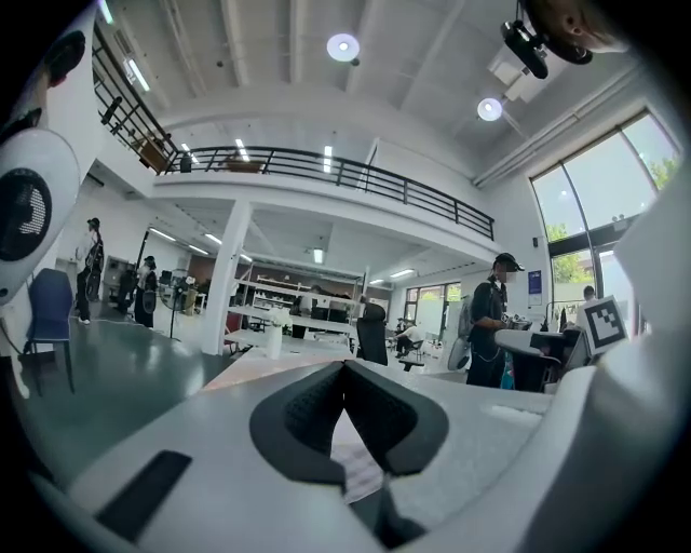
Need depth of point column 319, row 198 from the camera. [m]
Roughly 2.33 metres from the viewpoint.
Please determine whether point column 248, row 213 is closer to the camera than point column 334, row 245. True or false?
true
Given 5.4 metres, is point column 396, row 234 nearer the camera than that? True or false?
true
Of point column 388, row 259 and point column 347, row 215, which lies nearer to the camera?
Point column 347, row 215 is closer to the camera.
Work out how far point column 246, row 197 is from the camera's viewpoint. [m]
Close to 2.18 metres.
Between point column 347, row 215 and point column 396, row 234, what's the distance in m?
About 0.88 metres, straight-line.
